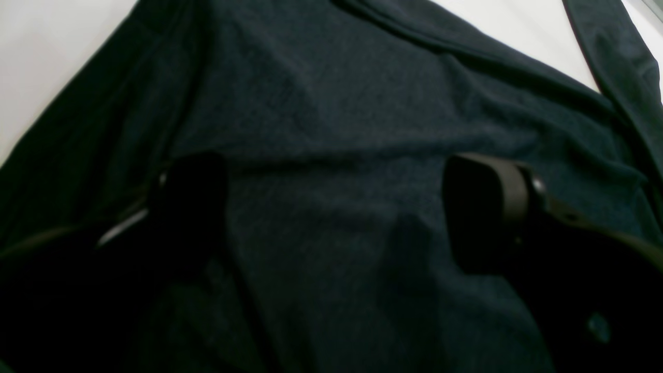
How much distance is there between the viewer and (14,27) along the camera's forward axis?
121 millimetres
